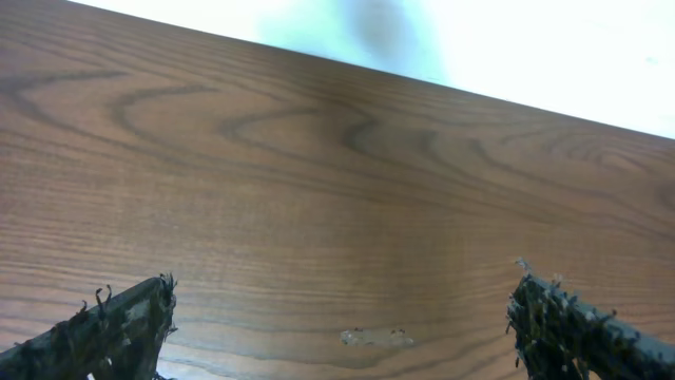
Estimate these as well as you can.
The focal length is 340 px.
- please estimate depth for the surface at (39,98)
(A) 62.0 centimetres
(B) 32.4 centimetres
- B
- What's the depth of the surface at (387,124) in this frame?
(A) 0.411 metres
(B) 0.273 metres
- A
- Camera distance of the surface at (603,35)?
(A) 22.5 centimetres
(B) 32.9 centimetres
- B
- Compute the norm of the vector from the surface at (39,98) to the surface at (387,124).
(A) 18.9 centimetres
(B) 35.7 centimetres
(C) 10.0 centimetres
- B
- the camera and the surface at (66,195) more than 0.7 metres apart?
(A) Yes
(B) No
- B
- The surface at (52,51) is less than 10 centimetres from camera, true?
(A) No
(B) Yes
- A
